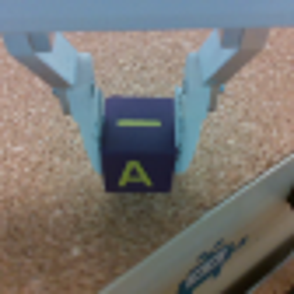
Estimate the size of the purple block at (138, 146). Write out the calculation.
Real size: about 5.1 cm
Opposite edges: (138, 99), (138, 190)
Size in pixels = 190 - 99 = 91 px
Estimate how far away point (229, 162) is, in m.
0.228
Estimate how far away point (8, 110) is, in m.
0.262
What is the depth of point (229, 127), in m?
0.247
